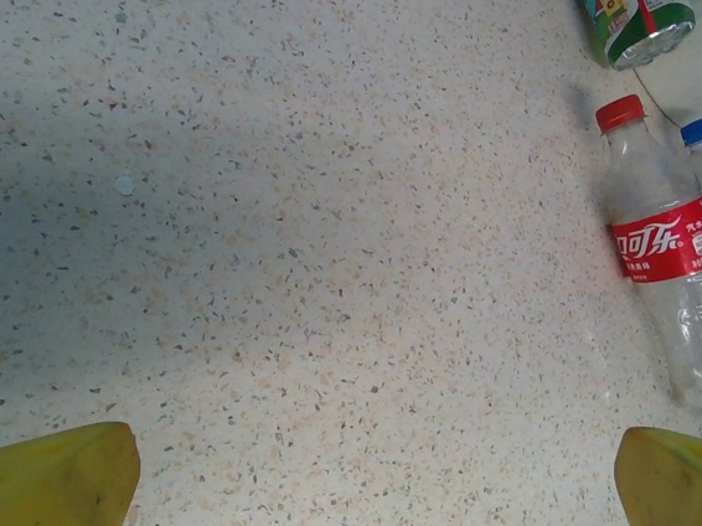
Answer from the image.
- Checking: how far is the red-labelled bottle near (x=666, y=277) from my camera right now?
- around 32.1 centimetres
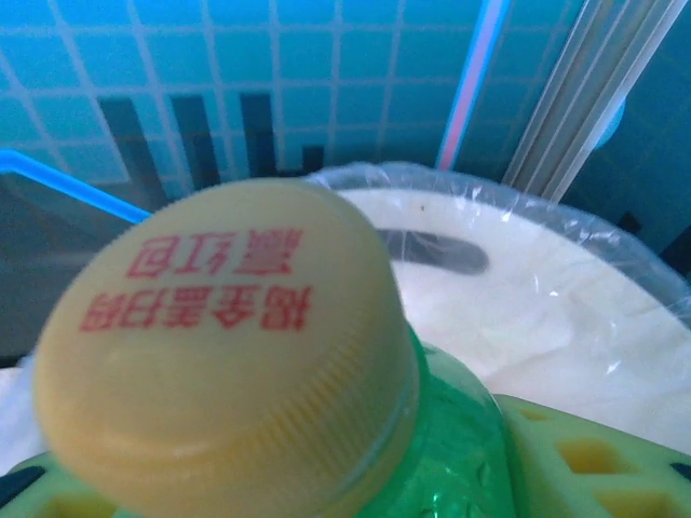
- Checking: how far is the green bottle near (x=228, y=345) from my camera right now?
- around 5.0 centimetres
